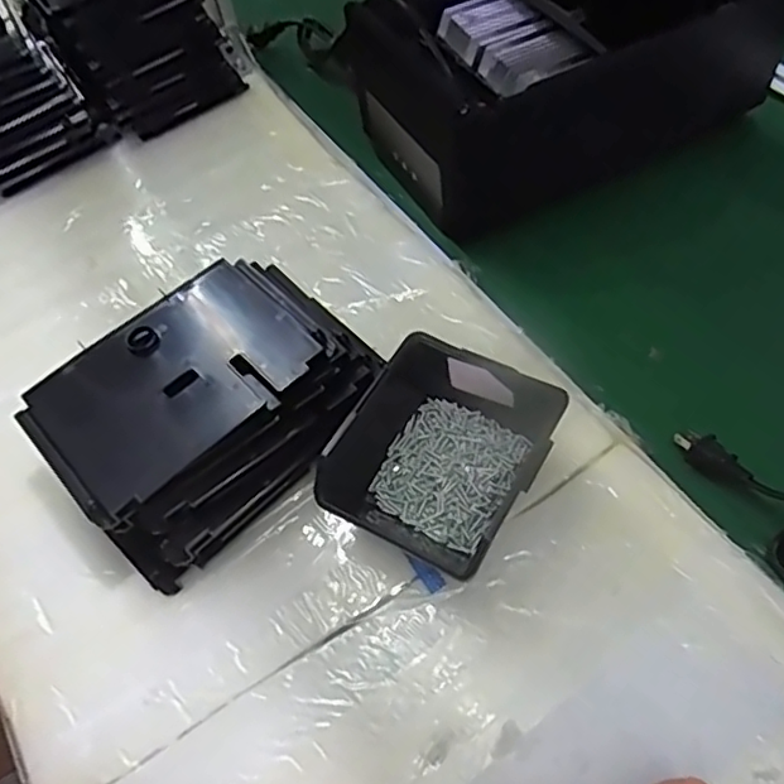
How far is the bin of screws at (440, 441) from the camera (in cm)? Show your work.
Edge pixels: (486, 357), (388, 542)
Actual size: about 13.9 cm
Size in pixels = sqrt((486 - 388)^2 + (542 - 357)^2) = 209 px
Focal length: about 710 px
Depth = focal length * actual size / size in pixels = 710 * 13.9 / 209 = 47.2 cm
